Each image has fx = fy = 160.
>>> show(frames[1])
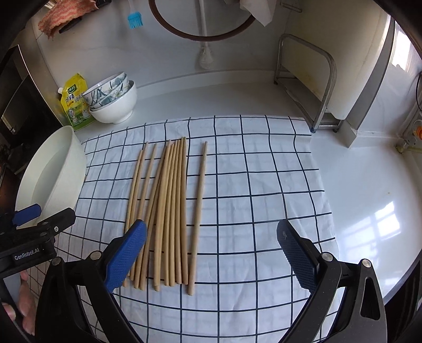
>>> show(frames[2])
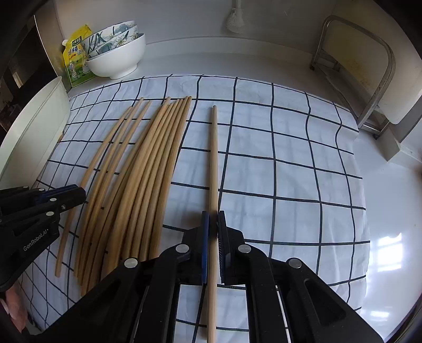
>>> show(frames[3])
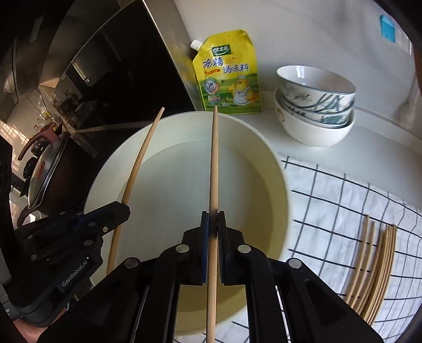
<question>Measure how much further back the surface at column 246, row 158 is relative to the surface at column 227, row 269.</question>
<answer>15.8 cm</answer>
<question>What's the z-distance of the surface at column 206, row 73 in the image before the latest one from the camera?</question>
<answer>24.0 cm</answer>
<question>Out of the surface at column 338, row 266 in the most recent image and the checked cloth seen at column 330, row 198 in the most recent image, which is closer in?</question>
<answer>the surface at column 338, row 266 in the most recent image</answer>
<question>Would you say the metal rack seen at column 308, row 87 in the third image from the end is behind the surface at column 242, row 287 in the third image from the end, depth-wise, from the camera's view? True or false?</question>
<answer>true</answer>
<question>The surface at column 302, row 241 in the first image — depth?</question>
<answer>7.8 cm</answer>
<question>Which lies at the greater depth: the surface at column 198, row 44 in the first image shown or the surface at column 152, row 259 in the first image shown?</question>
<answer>the surface at column 198, row 44 in the first image shown</answer>
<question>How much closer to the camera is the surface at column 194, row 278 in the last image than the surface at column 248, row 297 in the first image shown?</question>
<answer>9.0 cm</answer>
